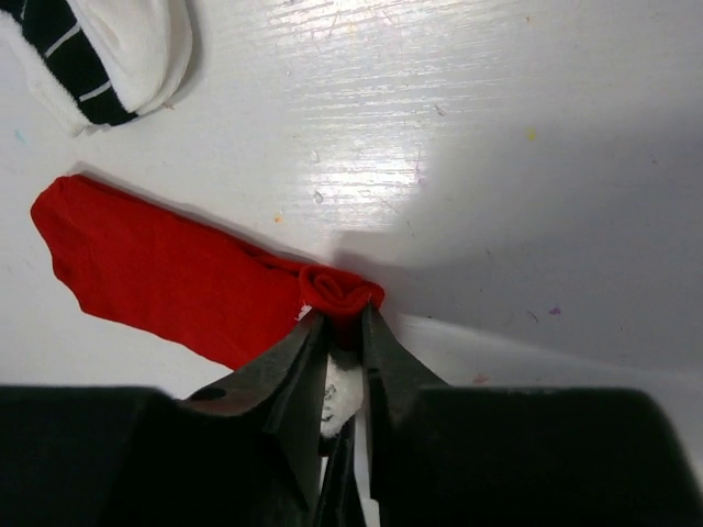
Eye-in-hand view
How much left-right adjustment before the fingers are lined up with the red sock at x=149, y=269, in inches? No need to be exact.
4 in to the left
